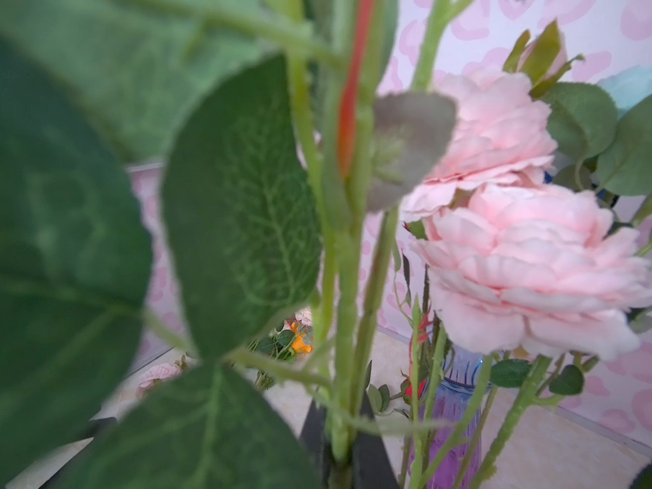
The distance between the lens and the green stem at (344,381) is 2.9in.
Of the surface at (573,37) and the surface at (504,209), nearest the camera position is the surface at (504,209).
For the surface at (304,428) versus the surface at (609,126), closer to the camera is the surface at (304,428).
